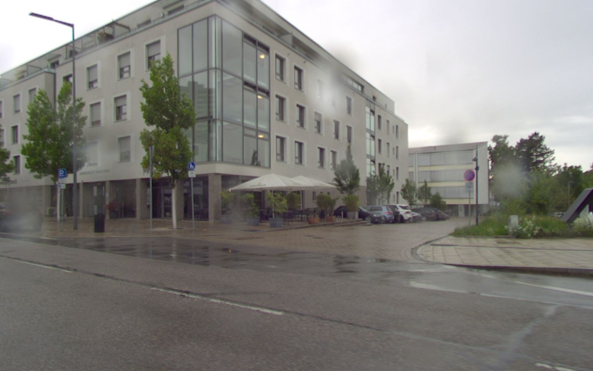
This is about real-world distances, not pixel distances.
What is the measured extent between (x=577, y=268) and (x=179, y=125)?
59.2ft

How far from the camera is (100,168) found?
35.5 m

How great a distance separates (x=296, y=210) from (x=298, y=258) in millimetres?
21496

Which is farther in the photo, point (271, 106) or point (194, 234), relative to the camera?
point (271, 106)

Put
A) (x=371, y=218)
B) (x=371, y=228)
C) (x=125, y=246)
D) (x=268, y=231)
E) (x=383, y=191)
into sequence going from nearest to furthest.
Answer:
(x=125, y=246), (x=268, y=231), (x=371, y=228), (x=371, y=218), (x=383, y=191)

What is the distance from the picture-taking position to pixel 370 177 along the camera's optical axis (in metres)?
55.7

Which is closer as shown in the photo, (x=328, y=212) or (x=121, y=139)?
(x=328, y=212)

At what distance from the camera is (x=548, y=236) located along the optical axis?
2192 centimetres

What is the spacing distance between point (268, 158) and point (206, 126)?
4.92 meters

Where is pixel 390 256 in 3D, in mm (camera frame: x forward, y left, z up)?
(13409, -2719, -1990)

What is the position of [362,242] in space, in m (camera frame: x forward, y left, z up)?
(18.51, -2.63, -2.23)

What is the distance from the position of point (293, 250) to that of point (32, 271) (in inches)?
296

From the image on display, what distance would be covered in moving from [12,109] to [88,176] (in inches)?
677

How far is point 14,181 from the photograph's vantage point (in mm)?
45577

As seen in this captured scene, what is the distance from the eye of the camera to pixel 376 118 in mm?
58652

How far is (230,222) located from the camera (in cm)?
2655

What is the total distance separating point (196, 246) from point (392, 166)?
52.4 m

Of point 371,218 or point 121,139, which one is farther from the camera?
point 371,218

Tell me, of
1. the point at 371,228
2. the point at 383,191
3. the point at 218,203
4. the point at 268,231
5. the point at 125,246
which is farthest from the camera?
the point at 383,191

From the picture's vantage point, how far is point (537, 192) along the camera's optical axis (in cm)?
6579

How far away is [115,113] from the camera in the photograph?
34.7m

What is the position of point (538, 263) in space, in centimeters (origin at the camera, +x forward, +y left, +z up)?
(1078, -559, -174)

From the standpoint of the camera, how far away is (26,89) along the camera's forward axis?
44376 mm
